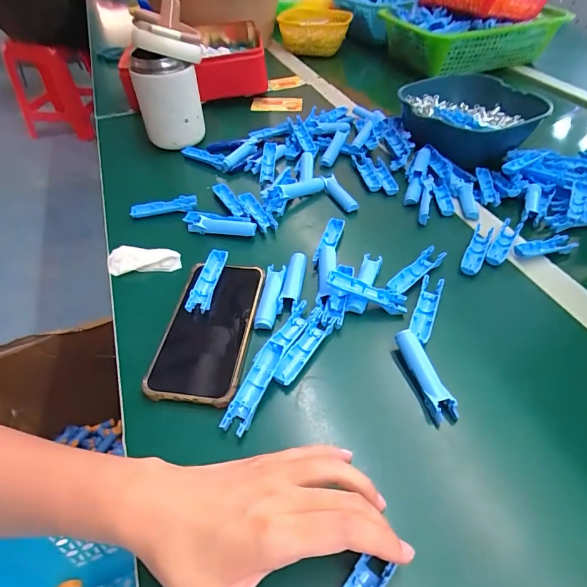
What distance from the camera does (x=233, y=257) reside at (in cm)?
40.7

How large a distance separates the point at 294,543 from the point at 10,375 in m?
0.744

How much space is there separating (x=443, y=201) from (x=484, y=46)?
0.603m

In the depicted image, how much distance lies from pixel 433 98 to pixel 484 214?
26.6 centimetres

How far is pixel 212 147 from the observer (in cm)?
61.3

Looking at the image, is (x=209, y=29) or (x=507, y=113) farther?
(x=209, y=29)

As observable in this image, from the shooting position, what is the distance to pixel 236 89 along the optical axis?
2.349 feet

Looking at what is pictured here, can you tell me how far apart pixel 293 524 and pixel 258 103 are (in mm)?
709

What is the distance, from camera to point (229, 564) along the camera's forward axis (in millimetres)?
198

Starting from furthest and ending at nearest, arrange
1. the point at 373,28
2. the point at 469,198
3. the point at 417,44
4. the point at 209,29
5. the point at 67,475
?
1. the point at 373,28
2. the point at 417,44
3. the point at 209,29
4. the point at 469,198
5. the point at 67,475

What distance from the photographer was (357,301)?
361 mm

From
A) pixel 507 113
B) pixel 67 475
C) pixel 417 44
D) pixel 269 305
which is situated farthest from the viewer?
pixel 417 44

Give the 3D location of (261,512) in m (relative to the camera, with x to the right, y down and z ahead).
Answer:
(-0.017, 0.117, 0.208)

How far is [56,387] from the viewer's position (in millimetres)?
744

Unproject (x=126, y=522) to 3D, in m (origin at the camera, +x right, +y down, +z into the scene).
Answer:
(-0.094, 0.129, 0.220)

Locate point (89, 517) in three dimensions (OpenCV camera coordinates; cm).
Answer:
(-11.9, 13.1, 22.7)

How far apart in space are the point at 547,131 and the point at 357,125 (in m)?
0.518

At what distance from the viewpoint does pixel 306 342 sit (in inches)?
13.34

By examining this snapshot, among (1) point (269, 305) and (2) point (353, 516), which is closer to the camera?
(2) point (353, 516)

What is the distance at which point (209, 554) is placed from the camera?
201 mm

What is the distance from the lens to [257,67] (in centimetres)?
66.7

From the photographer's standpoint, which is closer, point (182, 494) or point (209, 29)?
point (182, 494)

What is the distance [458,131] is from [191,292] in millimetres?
406
